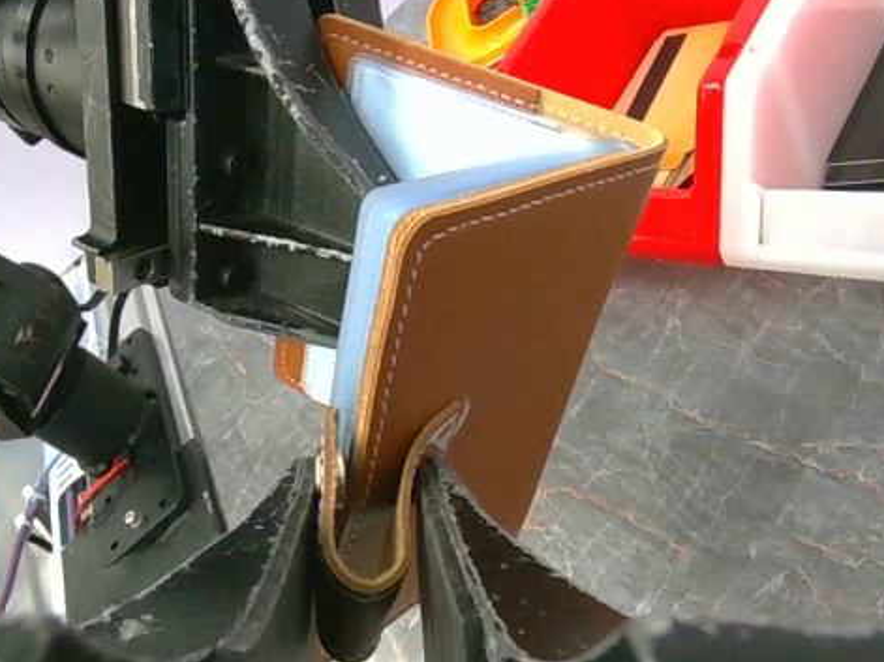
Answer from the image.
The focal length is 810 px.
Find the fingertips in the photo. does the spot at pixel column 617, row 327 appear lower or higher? higher
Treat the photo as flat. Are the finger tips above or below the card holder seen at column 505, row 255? below
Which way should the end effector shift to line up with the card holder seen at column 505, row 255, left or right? right
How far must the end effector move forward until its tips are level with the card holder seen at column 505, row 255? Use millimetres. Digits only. 17
